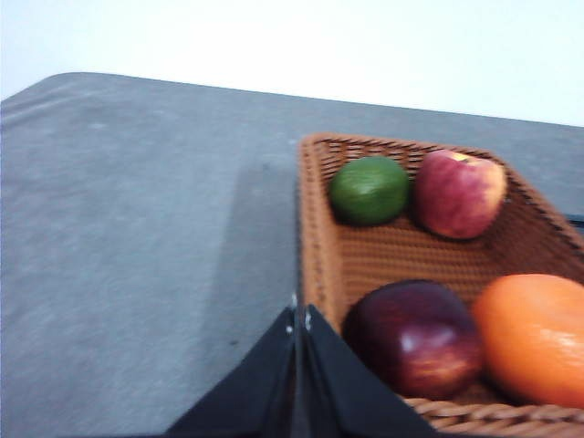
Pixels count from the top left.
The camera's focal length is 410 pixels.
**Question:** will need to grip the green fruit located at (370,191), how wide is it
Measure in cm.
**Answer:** 7.0 cm

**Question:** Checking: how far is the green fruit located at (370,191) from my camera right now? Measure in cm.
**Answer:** 33.3 cm

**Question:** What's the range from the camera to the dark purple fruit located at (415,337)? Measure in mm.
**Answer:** 192 mm

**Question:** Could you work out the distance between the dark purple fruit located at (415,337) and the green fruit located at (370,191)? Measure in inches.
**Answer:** 6.3 in

